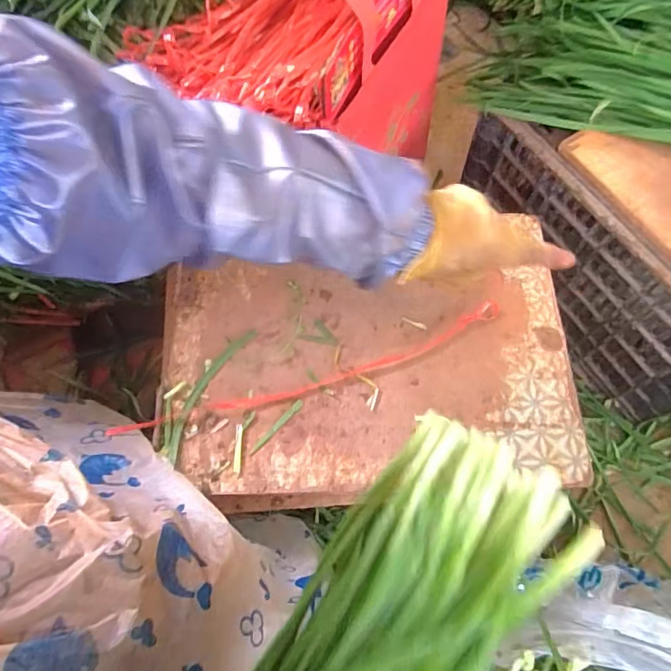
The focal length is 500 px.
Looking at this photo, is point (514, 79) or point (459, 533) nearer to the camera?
point (459, 533)

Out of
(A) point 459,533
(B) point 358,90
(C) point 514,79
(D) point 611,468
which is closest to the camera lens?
(A) point 459,533

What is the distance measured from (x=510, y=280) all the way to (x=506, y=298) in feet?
0.075

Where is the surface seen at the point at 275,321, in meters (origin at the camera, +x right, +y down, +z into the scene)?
(-0.067, -0.016, 0.558)

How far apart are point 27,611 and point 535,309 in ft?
1.681

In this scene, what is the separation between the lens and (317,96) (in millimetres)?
449

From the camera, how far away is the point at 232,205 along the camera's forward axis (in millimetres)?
296

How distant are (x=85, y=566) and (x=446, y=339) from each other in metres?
0.389

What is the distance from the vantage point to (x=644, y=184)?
588 millimetres

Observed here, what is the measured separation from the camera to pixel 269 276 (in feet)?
1.864

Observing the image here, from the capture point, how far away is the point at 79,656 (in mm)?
273

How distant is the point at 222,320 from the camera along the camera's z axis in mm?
559

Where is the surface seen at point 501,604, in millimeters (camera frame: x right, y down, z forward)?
(81, 132, 244)

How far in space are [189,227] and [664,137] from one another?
57.8cm

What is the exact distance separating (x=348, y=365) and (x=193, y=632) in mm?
291

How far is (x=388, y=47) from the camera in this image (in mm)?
529

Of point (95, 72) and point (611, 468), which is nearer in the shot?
point (95, 72)

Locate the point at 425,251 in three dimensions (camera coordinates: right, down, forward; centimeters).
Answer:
(6.5, -6.1, 36.1)

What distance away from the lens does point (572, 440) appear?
50.1cm

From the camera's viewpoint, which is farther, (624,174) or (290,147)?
(624,174)

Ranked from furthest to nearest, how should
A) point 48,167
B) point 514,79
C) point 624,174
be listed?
point 514,79
point 624,174
point 48,167

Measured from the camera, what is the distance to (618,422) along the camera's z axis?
2.500 feet

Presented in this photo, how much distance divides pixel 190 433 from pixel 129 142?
1.088ft
